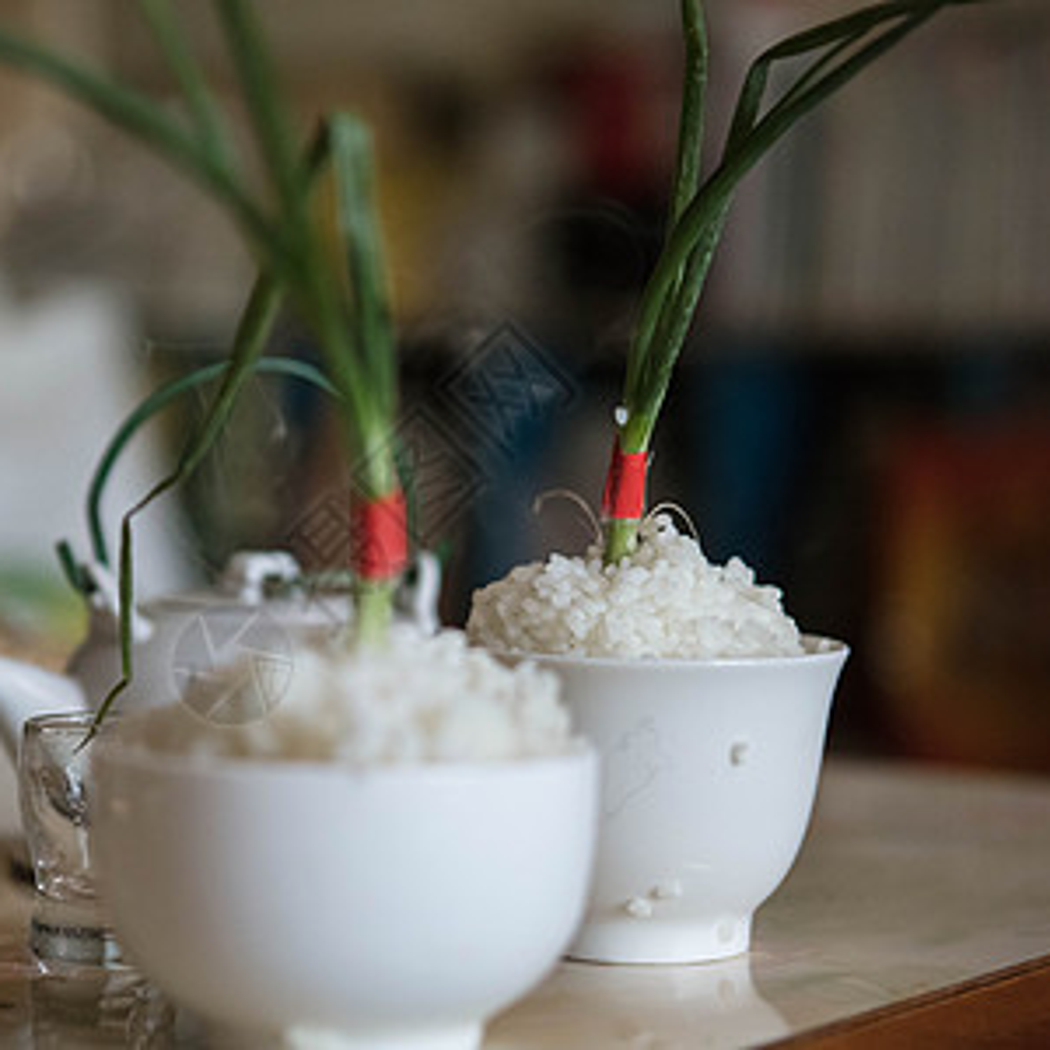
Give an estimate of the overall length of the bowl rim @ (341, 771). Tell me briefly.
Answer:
Around 0.109 m long.
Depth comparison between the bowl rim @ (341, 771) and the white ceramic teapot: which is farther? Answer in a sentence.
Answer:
The white ceramic teapot is deeper.
